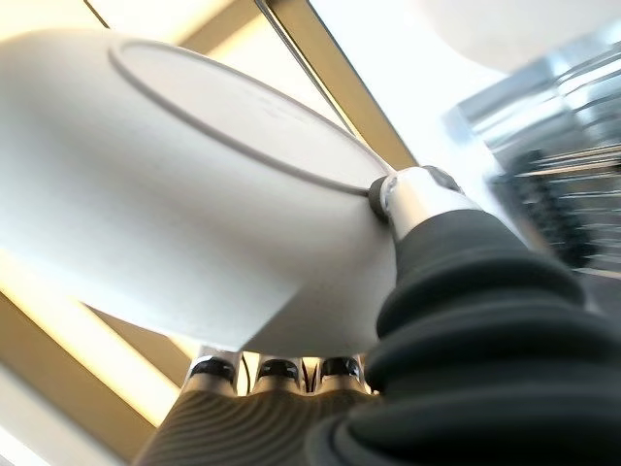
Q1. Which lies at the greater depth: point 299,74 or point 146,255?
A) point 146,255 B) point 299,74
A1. B) point 299,74

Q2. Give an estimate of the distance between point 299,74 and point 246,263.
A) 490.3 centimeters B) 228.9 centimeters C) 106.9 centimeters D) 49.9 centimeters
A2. D) 49.9 centimeters

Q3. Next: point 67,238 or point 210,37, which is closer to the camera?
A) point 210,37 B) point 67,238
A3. B) point 67,238

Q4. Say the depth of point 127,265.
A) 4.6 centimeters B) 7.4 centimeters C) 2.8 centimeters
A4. B) 7.4 centimeters

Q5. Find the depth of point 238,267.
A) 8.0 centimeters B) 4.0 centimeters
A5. A) 8.0 centimeters

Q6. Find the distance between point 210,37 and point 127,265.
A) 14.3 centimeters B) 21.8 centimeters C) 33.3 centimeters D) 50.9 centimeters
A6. D) 50.9 centimeters

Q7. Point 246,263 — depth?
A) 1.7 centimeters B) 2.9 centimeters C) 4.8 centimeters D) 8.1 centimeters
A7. D) 8.1 centimeters

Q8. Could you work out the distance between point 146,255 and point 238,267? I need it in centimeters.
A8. 2.3 centimeters

